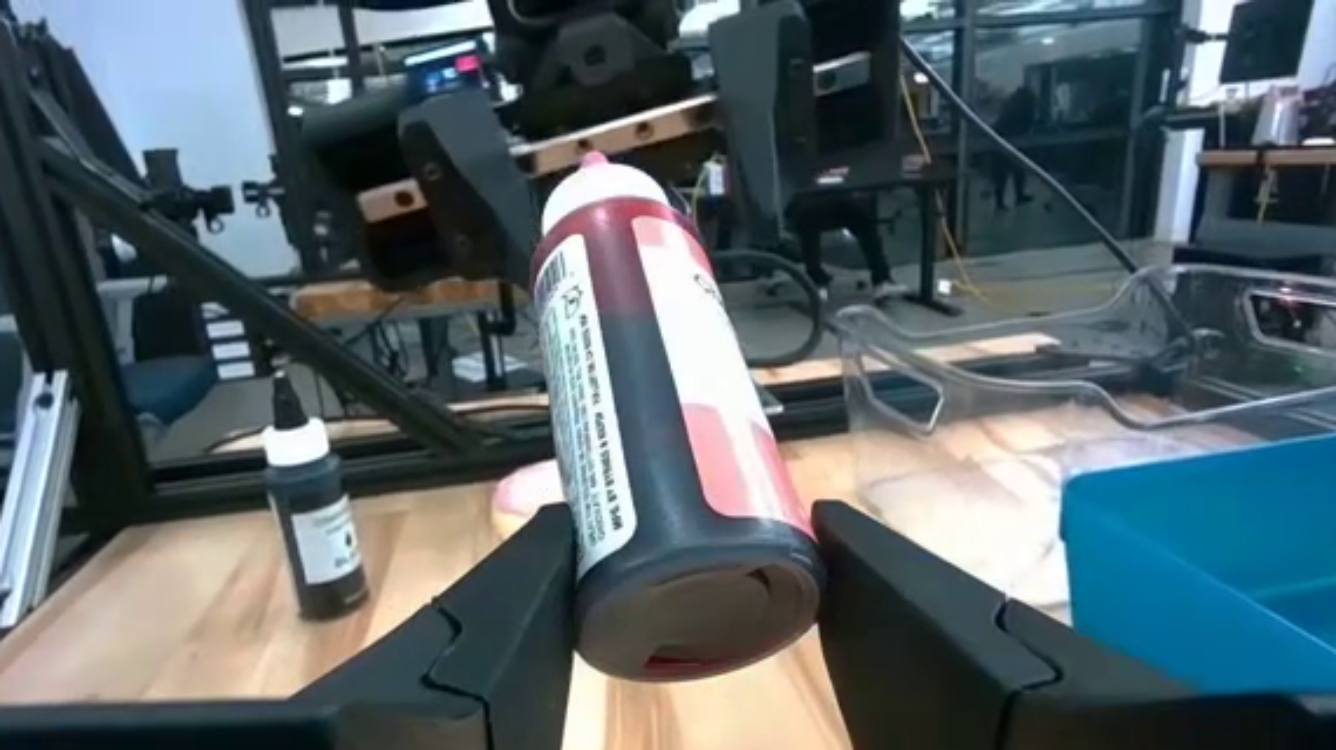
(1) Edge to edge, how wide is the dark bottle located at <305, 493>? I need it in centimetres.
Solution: 3.2 cm
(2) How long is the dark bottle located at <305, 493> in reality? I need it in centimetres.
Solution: 11.8 cm
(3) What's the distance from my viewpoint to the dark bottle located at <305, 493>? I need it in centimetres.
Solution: 34.6 cm
